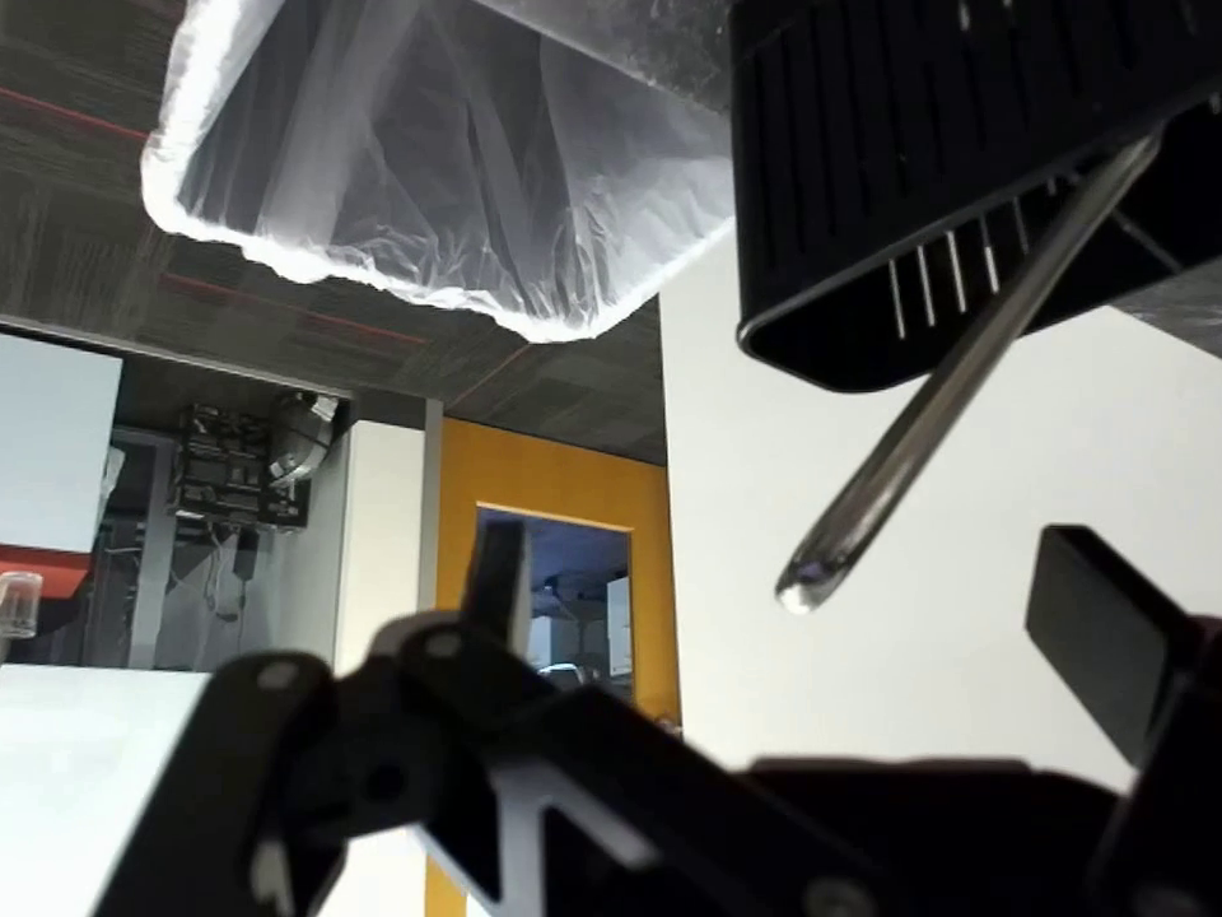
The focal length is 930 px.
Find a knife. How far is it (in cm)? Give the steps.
Location: (961, 371)
Edges: (788, 609), (1127, 145)
Size in pixels = sqrt((1127 - 788)**2 + (609 - 145)**2) = 575 px
Real size ~ 11.4 cm
Distance = focal length * real size / size in pixels = 930 * 11.4 / 575 = 18.4 cm
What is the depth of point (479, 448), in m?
2.959
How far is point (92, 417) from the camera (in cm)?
232.5
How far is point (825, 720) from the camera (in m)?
0.842
